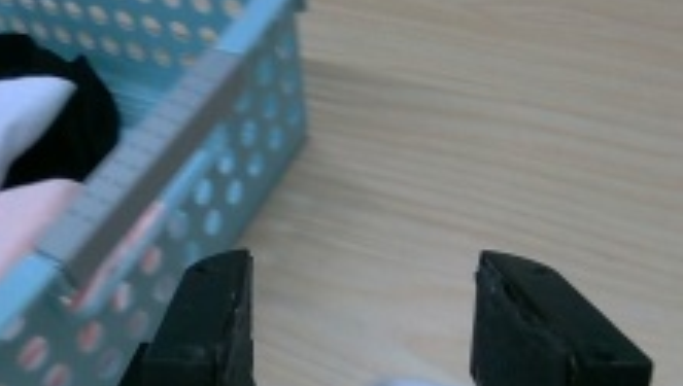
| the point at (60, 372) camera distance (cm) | 17.5 |
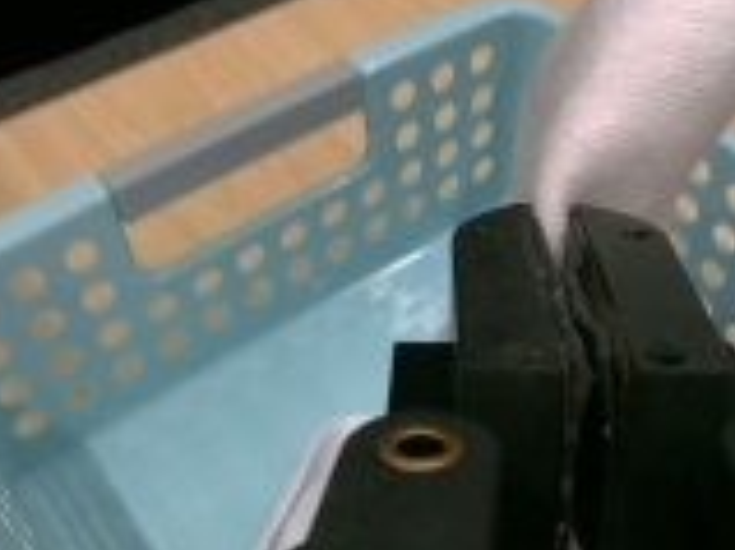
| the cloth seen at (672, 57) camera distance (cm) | 10.4 |
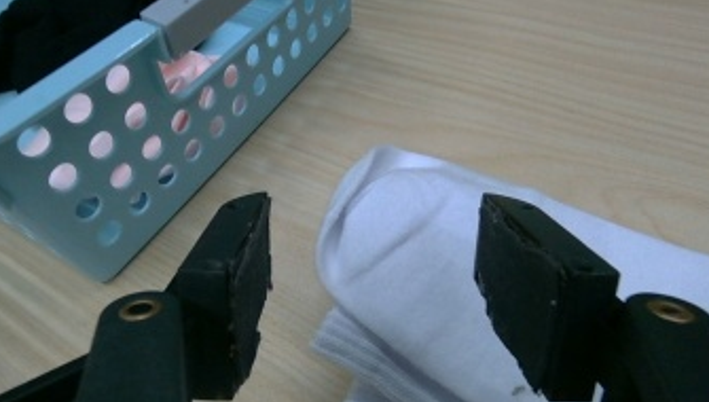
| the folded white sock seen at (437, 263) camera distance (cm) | 14.6 |
